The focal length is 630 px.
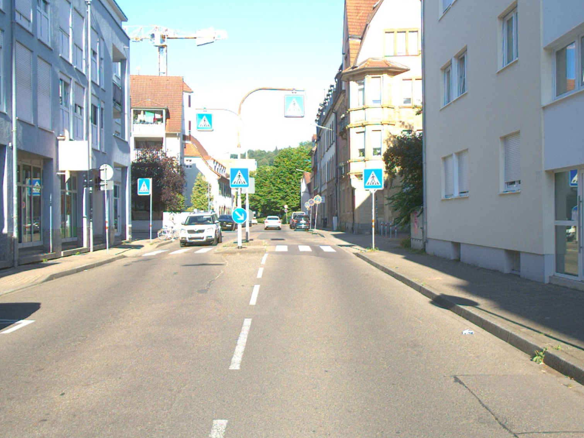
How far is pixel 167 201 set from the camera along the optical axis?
197 ft

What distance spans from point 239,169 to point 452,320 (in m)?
16.7

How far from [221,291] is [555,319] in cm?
663

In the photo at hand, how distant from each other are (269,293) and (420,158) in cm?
1242

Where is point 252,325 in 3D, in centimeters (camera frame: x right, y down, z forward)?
(-53, 138, 856)

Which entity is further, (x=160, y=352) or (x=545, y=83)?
(x=545, y=83)

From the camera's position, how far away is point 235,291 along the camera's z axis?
1245cm

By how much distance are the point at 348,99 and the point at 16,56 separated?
27.9 meters

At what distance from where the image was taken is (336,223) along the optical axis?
5723 centimetres

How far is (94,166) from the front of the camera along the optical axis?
27599 millimetres

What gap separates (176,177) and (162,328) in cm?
5334

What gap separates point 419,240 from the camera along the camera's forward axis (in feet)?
78.9

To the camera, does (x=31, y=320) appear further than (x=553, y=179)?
No

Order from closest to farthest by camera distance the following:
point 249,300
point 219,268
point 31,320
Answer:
point 31,320
point 249,300
point 219,268

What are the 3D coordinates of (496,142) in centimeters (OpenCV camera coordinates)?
(499, -178, 1500)

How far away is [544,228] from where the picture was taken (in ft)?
40.6

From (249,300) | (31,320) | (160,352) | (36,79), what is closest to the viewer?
(160,352)

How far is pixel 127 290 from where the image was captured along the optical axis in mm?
13320

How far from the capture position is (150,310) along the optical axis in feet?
33.2

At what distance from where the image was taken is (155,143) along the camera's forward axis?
66233 millimetres

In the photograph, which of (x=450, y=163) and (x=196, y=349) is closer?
(x=196, y=349)

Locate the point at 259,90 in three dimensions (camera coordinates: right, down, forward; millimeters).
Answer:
(-1271, -4860, 24787)

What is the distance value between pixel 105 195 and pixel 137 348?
24.5 meters
